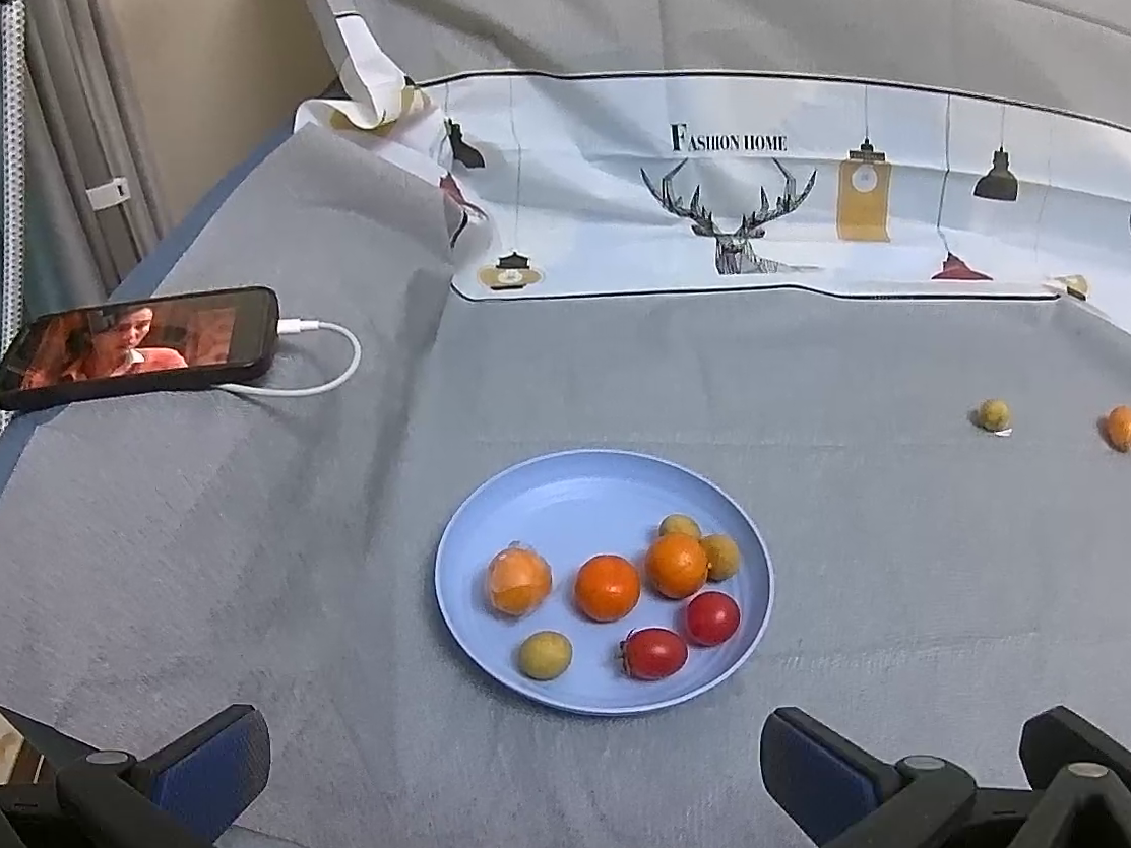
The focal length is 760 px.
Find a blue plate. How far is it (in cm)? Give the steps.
Location: (567, 505)
Edge pixels: (436, 558), (770, 606)
Apparent span = sqrt((770 - 436)^2 + (606 - 558)^2) = 337 px
Actual span ≈ 19.6 cm
Depth = focal length * actual span / apparent span = 760 * 19.6 / 337 = 44.2 cm
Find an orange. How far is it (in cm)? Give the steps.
Location: (606, 582)
Edge pixels: (574, 588), (640, 588)
Apparent span = 640 - 574 = 66 px
Actual span ≈ 3.7 cm
Depth = focal length * actual span / apparent span = 760 * 3.7 / 66 = 42.6 cm
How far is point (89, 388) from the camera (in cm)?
33.7
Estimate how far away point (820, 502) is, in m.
0.498
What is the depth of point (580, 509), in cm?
48.5
